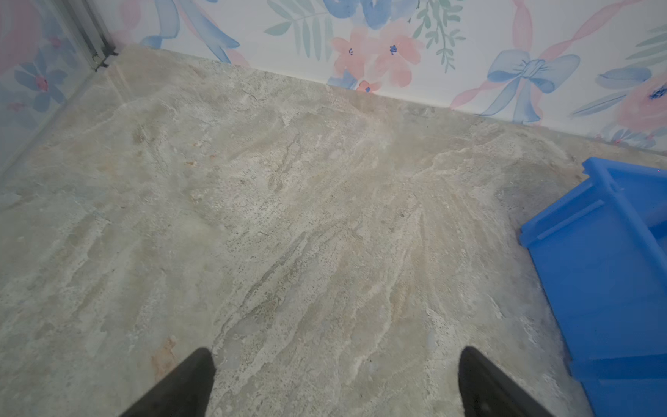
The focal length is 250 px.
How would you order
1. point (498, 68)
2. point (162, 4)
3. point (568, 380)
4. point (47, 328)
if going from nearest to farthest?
point (47, 328)
point (568, 380)
point (162, 4)
point (498, 68)

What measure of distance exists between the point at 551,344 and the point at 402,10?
0.44m

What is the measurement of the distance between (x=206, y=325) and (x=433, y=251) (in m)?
0.25

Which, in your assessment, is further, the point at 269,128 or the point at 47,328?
the point at 269,128

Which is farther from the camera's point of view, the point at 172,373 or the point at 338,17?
the point at 338,17

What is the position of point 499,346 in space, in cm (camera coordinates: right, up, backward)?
(17.1, -13.2, -25.6)

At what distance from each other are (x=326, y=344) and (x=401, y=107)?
1.192ft

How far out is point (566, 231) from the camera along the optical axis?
275 mm

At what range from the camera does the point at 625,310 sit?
0.22 meters

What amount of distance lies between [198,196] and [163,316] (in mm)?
119

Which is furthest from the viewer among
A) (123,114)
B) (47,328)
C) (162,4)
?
(162,4)

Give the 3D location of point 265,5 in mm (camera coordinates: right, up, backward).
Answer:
(-97, 272, -371)

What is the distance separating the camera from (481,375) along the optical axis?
78 millimetres

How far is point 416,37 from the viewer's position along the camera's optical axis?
1.306 ft

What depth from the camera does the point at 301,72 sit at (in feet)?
1.43

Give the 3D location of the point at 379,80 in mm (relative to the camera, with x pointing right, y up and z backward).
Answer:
(82, 209, -451)

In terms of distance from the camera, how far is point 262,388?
0.21 metres

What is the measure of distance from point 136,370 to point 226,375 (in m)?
0.07

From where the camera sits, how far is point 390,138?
0.39 metres

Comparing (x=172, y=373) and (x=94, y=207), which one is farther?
(x=94, y=207)

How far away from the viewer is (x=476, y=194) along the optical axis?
1.187 feet

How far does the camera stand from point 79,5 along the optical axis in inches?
14.09

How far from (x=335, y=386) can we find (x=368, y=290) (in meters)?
0.09
